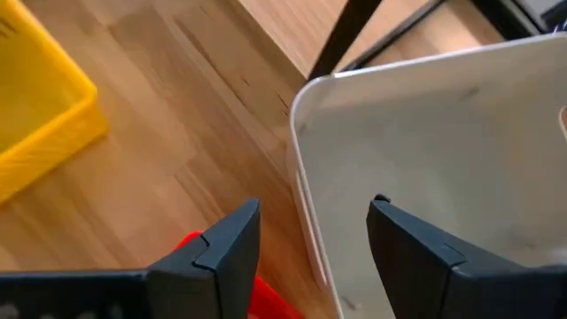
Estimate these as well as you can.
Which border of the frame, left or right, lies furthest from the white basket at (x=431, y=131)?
left

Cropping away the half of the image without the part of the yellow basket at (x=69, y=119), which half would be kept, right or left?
left

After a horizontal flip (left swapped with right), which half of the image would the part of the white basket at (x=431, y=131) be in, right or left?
left

